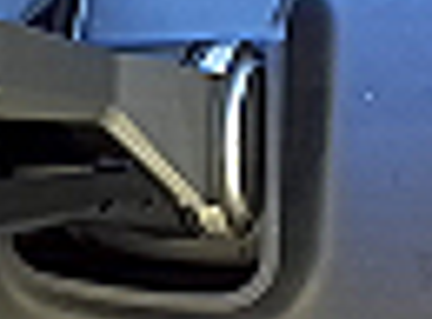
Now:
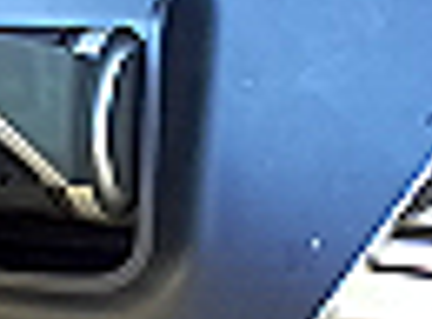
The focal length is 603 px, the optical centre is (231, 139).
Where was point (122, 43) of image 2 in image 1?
[249, 56]
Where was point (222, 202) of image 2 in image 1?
[349, 218]
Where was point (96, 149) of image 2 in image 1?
[227, 168]
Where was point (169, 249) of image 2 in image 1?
[296, 268]
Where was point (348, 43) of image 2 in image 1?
out of view
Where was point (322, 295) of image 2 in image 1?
out of view
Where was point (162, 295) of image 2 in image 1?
[290, 314]
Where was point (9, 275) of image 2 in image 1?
[133, 295]
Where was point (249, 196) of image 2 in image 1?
[377, 211]
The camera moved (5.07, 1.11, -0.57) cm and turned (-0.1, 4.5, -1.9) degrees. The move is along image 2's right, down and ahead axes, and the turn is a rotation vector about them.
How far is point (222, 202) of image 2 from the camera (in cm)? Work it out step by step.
In image 1: (349, 218)
Lens distortion: small
With the camera's turn undone = (349, 218) rotated by (0.1, -4.5, 1.9) degrees = (298, 219)
Shift in x = 298 - 222 = 76 px
Pixels from centre = 298 - 231 = 67 px
Depth = (focal length * move right - pixels from centre * move ahead) / shift = (603 * 5.07 - 67 * (-0.57)) / 76 = (3057.21 - (-38.19)) / 76 = 3095.4 / 76 = 40.7 cm
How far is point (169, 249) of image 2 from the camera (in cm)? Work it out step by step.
In image 1: (296, 268)
Lens distortion: small
With the camera's turn undone = (296, 268) rotated by (0.1, -4.5, 1.9) degrees = (244, 268)
Shift in x = 244 - 169 = 75 px
Pixels from centre = 244 - 231 = 13 px
Depth = (focal length * move right - pixels from centre * move ahead) / shift = (603 * 5.07 - 13 * (-0.57)) / 75 = (3057.21 - (-7.41)) / 75 = 3064.62 / 75 = 40.9 cm
